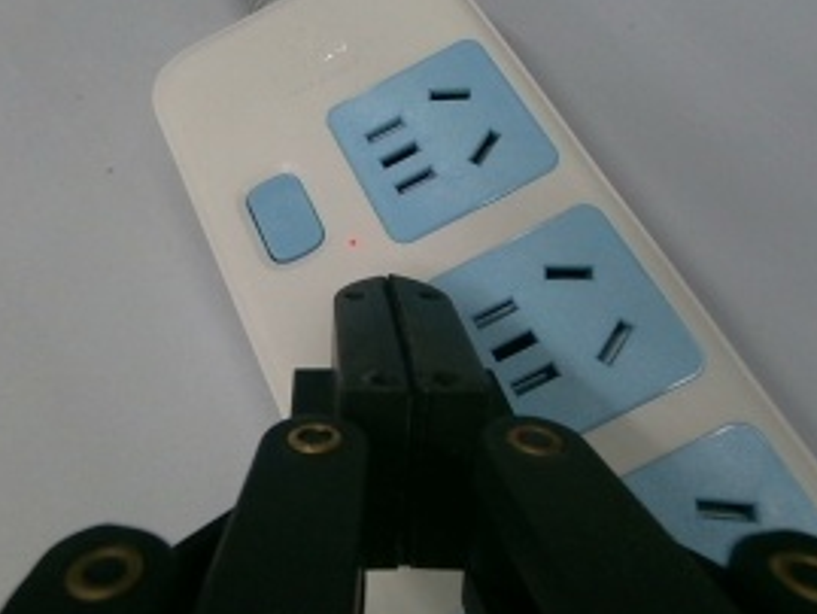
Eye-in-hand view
To grasp the blue switch, what opening width is needed? A rough figure will do.
1 centimeter
Please compute the straight-line distance between the blue switch seen at column 290, row 229 and the power strip seen at column 378, row 153. A rough figure will do.
2 centimeters
